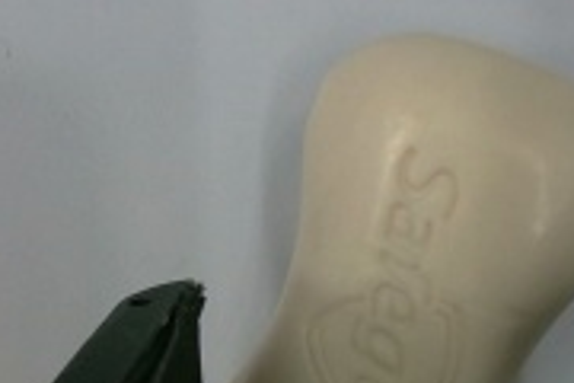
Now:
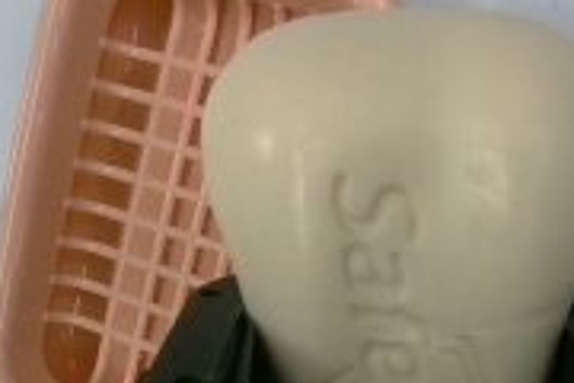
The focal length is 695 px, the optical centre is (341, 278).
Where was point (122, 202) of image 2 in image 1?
out of view
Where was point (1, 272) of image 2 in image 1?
out of view
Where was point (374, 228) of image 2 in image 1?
moved
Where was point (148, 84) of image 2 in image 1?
out of view
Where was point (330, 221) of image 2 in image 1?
moved
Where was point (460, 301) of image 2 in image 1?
moved
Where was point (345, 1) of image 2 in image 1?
out of view
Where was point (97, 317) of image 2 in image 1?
out of view
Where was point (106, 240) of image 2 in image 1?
out of view
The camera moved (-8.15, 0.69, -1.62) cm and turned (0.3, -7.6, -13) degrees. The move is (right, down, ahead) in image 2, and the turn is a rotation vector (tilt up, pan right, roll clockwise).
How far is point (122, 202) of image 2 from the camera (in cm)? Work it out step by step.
Match in image 1: out of view, so can't triangulate
Depth: about 17.0 cm
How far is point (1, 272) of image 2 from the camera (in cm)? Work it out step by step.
Match in image 1: out of view, so can't triangulate
Depth: about 16.1 cm
